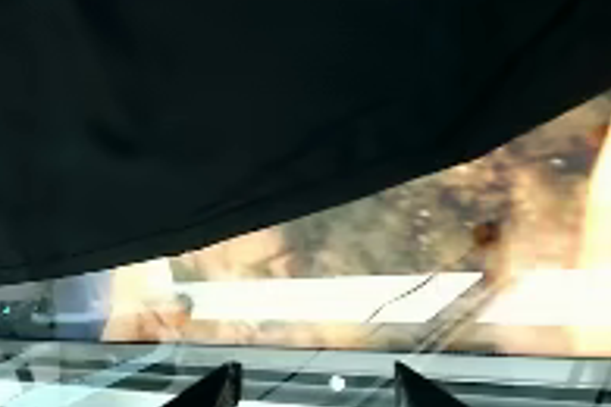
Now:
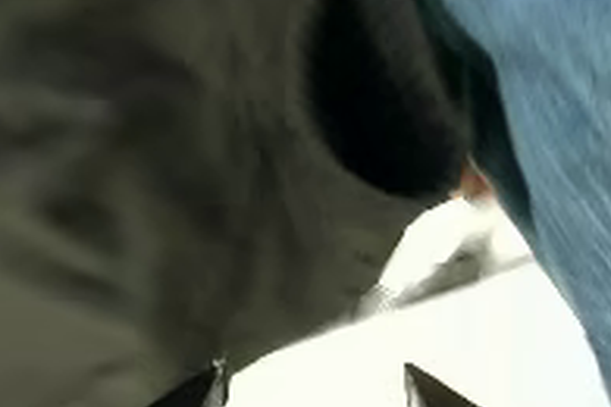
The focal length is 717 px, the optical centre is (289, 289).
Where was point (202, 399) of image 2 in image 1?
on the gripper
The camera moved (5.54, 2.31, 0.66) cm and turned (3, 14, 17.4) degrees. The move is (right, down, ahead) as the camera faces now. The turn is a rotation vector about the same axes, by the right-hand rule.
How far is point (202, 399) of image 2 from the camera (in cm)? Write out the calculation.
In image 1: it moves with the camera, so can't triangulate
Depth ≈ 14.2 cm
